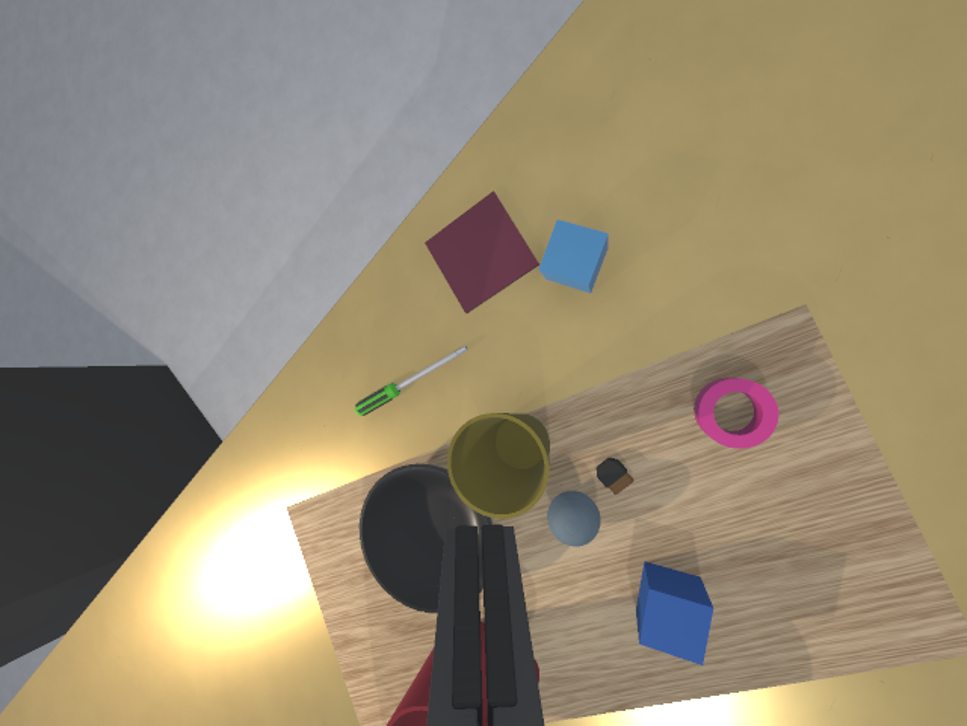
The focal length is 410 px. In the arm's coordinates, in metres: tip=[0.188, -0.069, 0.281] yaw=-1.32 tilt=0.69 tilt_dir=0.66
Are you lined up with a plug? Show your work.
Plug: pixel (614, 475)
Going straight down, the gripper lands at: (567, 419)
Error right in the picture ≈ 0.037 m
Error up in the picture ≈ -0.045 m
Picture right, in the arm's axes = (cos(yaw), sin(yaw)) = (cos(-1.32), sin(-1.32)) = (0.248, -0.969)
Picture up, in the arm's axes = (-sin(yaw), cos(yaw)) = (0.969, 0.248)
Move = error right · picture right + error up · picture up = 0.037 · (0.248, -0.969) + (-0.045) · (0.969, 0.248) = (-0.034, -0.047) m
Target = tip + move = (0.188, -0.069) + (-0.034, -0.047) = (0.154, -0.116) m
Length of the move = √((-0.034)² + (-0.047)²) = 0.058 m
Lined up (within 0.02 m)? 0.058 ≥ 0.02, so no
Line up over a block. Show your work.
Block: pixel (574, 256)
Going straight down, the gripper lands at: (567, 419)
Error right in the picture ≈ 0.013 m
Error up in the picture ≈ 0.131 m
Picture right, in the arm's axes = (cos(yaw), sin(yaw)) = (cos(-1.32), sin(-1.32)) = (0.248, -0.969)
Picture up, in the arm's axes = (-sin(yaw), cos(yaw)) = (0.969, 0.248)
Move = error right · picture right + error up · picture up = 0.013 · (0.248, -0.969) + 0.131 · (0.969, 0.248) = (0.130, 0.020) m
Target = tip + move = (0.188, -0.069) + (0.130, 0.020) = (0.318, -0.049) m
Length of the move = √(0.130² + 0.020²) = 0.132 m
Lined up before the move (within 0.02 m)? 0.132 ≥ 0.02, so no
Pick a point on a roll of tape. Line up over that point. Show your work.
Roll of tape: pixel (753, 428)
Going straight down, the gripper lands at: (567, 419)
Error right in the picture ≈ 0.137 m
Error up in the picture ≈ -0.003 m
Picture right, in the arm's axes = (cos(yaw), sin(yaw)) = (cos(-1.32), sin(-1.32)) = (0.248, -0.969)
Picture up, in the arm's axes = (-sin(yaw), cos(yaw)) = (0.969, 0.248)
Move = error right · picture right + error up · picture up = 0.137 · (0.248, -0.969) + (-0.003) · (0.969, 0.248) = (0.031, -0.133) m
Target = tip + move = (0.188, -0.069) + (0.031, -0.133) = (0.219, -0.202) m
Length of the move = √(0.031² + (-0.133)²) = 0.137 m
Lined up before the move (within 0.02 m)? 0.137 ≥ 0.02, so no
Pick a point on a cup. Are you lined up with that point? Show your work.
Cup: pixel (500, 463)
Going straight down, the gripper lands at: (567, 419)
Error right in the picture ≈ -0.058 m
Error up in the picture ≈ -0.039 m
Picture right, in the arm's axes = (cos(yaw), sin(yaw)) = (cos(-1.32), sin(-1.32)) = (0.248, -0.969)
Picture up, in the arm's axes = (-sin(yaw), cos(yaw)) = (0.969, 0.248)
Move = error right · picture right + error up · picture up = -0.058 · (0.248, -0.969) + (-0.039) · (0.969, 0.248) = (-0.052, 0.047) m
Target = tip + move = (0.188, -0.069) + (-0.052, 0.047) = (0.136, -0.022) m
Length of the move = √((-0.052)² + 0.047²) = 0.070 m
Lined up (within 0.02 m)? 0.070 ≥ 0.02, so no
